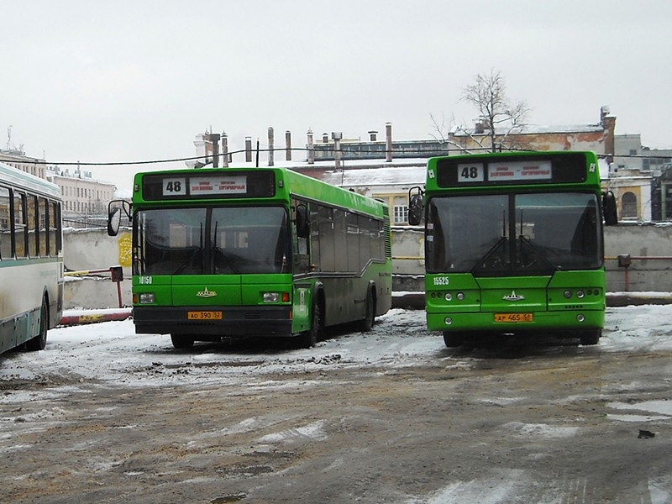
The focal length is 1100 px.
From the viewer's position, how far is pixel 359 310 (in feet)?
74.0

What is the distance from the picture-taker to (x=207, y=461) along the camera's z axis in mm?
8008

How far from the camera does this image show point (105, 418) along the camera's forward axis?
34.2 ft

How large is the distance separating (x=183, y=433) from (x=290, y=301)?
766cm

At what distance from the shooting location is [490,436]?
892cm

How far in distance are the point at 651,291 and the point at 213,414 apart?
82.0 ft

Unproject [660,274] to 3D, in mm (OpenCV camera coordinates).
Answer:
(9694, 665, 32969)

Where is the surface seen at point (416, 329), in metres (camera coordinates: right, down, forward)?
(1.65, 1.60, 22.67)

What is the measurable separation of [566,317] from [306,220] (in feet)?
14.2

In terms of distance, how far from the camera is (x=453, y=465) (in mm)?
7723

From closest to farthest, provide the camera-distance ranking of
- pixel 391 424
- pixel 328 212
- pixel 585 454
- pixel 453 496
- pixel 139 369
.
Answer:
1. pixel 453 496
2. pixel 585 454
3. pixel 391 424
4. pixel 139 369
5. pixel 328 212

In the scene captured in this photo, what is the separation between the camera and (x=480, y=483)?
7121 millimetres

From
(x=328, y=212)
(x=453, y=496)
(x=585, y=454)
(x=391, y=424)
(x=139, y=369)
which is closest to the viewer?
(x=453, y=496)

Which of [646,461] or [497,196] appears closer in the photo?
[646,461]

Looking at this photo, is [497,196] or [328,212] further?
[328,212]

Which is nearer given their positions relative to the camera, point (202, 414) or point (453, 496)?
point (453, 496)

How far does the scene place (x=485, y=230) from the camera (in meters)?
16.1

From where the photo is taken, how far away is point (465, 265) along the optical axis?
1612 cm

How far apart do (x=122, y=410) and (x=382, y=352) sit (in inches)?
271

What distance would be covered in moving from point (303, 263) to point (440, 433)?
352 inches

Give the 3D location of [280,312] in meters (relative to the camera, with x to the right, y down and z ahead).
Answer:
(-0.85, 0.93, 16.89)

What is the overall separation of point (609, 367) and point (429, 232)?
3559 millimetres

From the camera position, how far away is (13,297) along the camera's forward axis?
15594mm
